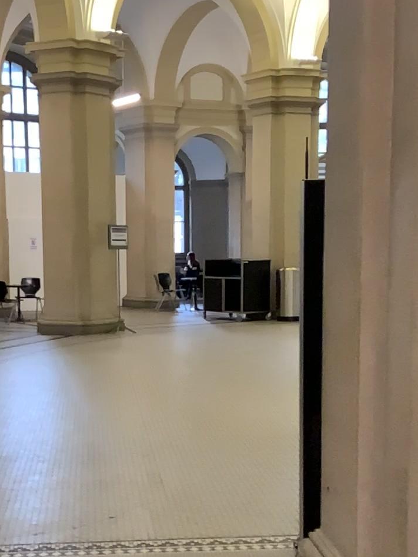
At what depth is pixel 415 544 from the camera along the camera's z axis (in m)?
2.78

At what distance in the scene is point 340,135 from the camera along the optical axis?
12.2 feet

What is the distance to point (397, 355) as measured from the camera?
3316mm

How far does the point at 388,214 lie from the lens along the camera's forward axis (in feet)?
11.2

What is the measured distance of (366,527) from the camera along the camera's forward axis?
356 centimetres
